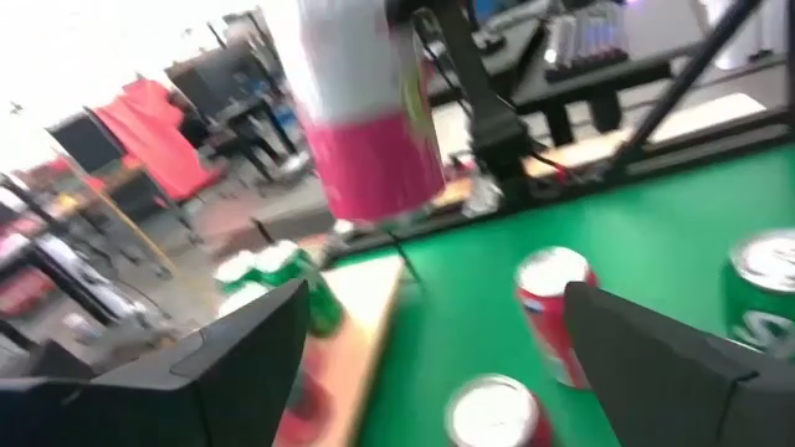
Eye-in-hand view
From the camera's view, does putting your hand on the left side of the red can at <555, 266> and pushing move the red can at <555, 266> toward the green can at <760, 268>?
yes
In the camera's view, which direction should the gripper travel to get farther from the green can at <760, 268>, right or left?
left
